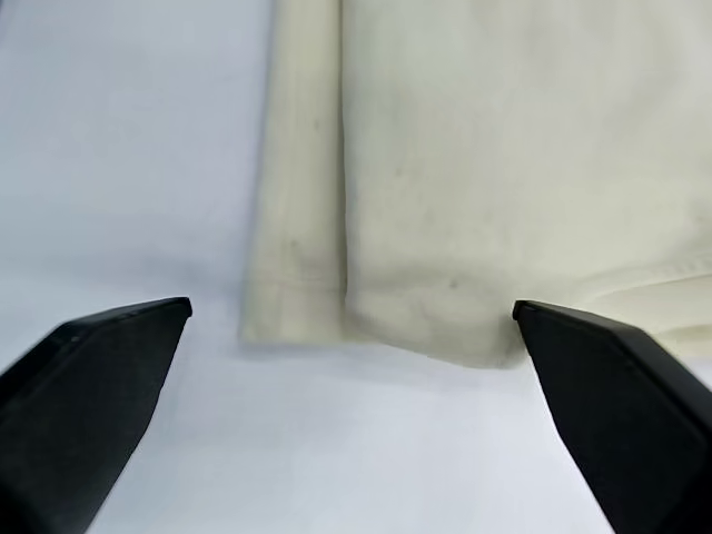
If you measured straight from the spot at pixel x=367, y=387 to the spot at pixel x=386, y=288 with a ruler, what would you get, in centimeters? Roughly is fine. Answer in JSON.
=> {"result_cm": 4}
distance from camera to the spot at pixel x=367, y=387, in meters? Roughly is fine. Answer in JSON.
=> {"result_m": 0.12}
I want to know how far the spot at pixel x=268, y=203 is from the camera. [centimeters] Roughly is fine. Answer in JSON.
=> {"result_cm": 11}
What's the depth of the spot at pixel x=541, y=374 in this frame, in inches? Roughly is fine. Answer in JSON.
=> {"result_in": 3}
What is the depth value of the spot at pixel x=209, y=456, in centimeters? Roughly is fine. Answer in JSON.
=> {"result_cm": 11}
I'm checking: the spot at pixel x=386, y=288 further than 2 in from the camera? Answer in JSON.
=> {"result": true}
